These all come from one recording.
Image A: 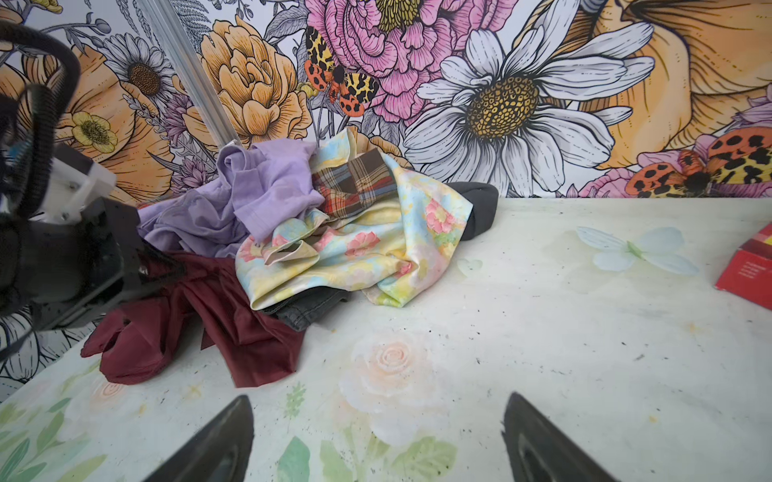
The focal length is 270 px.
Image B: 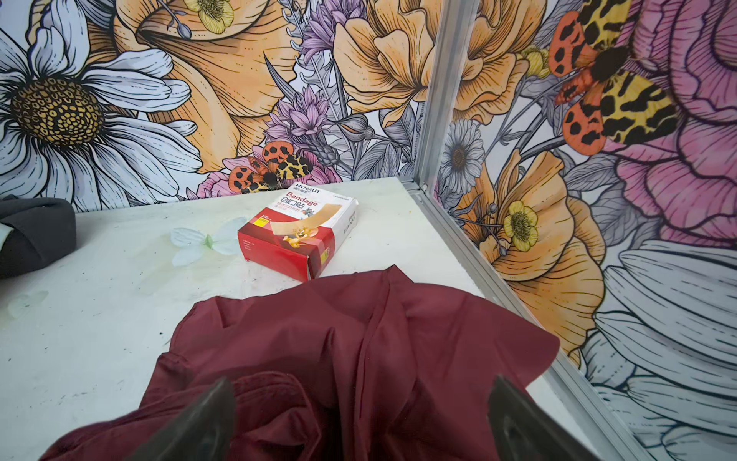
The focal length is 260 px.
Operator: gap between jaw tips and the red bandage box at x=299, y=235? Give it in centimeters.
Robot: 24.4
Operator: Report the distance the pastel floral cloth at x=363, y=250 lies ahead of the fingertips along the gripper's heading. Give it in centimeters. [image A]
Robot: 24.8
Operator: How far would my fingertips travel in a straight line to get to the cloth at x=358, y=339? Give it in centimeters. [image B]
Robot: 4.9
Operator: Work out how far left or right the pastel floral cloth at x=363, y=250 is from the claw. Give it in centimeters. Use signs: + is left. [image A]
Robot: 1.6
